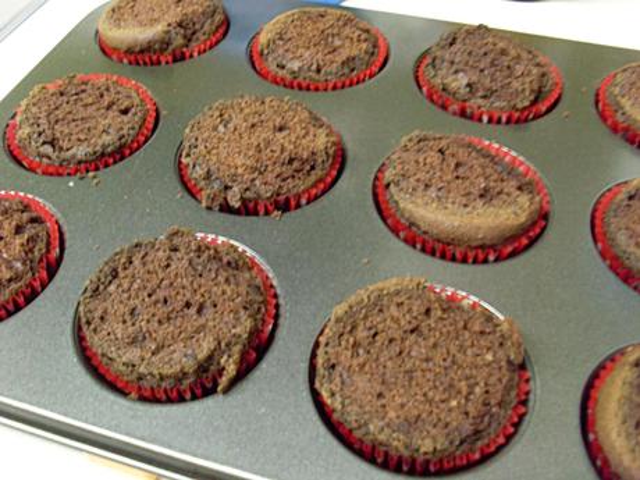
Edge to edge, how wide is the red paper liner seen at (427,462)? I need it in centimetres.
5.9 cm
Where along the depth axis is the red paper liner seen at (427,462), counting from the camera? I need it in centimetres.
30.2 cm
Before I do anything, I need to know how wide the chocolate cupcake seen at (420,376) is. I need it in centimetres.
6.7 cm
